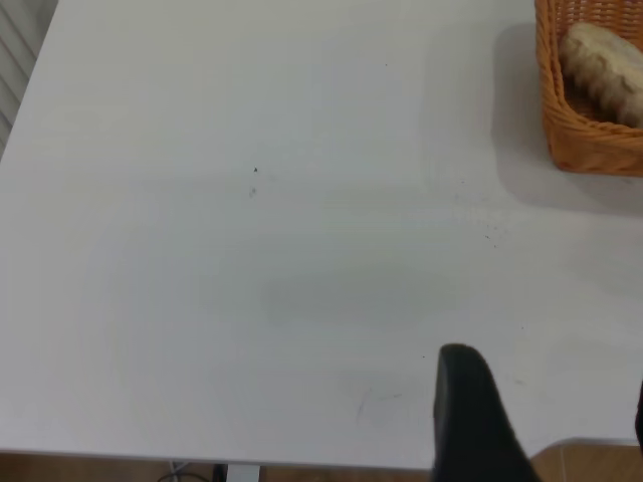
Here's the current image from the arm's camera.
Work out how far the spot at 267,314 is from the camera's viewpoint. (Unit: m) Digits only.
0.450

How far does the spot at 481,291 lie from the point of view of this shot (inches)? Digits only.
18.0

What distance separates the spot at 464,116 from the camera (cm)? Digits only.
53.3

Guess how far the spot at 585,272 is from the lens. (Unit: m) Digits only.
0.466

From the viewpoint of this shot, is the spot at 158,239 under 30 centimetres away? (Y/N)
N.

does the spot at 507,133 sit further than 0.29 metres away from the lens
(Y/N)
Y.

